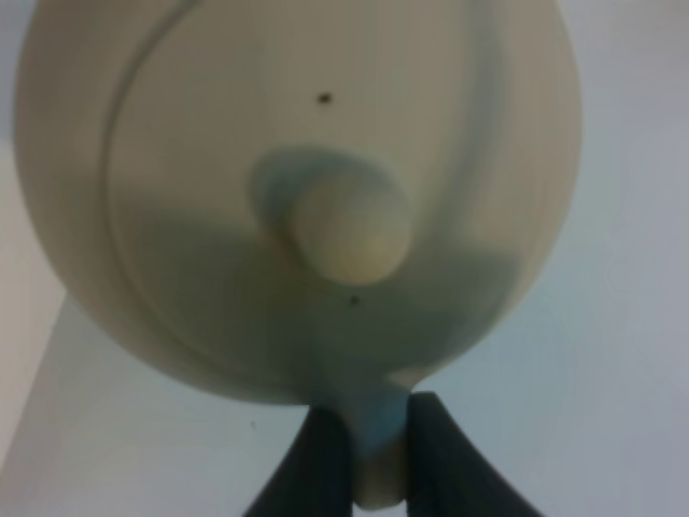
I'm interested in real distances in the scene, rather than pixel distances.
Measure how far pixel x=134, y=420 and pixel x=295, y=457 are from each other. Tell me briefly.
Going straight from pixel x=134, y=420 to pixel x=295, y=457 covers 288 mm.
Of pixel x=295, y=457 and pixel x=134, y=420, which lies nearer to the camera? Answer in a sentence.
Comparing pixel x=295, y=457 with pixel x=134, y=420, the nearer to the camera is pixel x=295, y=457.
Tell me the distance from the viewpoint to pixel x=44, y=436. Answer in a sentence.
From the viewpoint of this photo, pixel x=44, y=436 is 363 mm away.
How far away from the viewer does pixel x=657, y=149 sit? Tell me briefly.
The camera sees pixel x=657, y=149 at a depth of 279 mm.
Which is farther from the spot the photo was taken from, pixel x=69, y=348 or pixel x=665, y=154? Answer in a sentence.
Seen from the camera, of pixel x=69, y=348 and pixel x=665, y=154 the further one is pixel x=69, y=348.
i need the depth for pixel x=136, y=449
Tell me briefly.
The camera depth at pixel x=136, y=449 is 366 mm.
